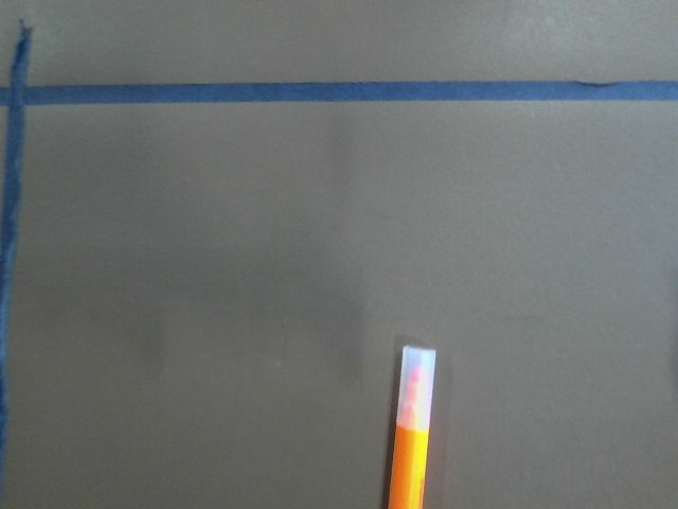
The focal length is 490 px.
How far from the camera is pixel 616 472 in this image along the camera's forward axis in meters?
0.236

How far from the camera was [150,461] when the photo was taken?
9.53 inches

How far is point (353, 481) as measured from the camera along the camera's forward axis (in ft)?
0.783

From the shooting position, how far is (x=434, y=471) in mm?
238

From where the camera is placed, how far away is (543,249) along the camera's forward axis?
0.245 m

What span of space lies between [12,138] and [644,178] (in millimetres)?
325

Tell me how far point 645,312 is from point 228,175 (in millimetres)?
219

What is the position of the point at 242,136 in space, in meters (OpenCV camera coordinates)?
(-0.050, -0.062, 0.253)

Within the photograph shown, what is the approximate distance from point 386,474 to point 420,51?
213mm

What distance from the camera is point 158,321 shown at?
24.8 cm

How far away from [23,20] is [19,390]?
7.65 inches

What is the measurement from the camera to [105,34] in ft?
0.852

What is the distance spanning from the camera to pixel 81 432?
24.4 centimetres

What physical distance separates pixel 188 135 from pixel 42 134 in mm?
77

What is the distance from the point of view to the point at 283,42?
257 millimetres

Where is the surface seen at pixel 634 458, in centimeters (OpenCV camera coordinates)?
(14.2, 9.7, 23.6)

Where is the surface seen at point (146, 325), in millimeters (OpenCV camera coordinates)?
(-97, 34, 248)

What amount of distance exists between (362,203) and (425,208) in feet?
0.104
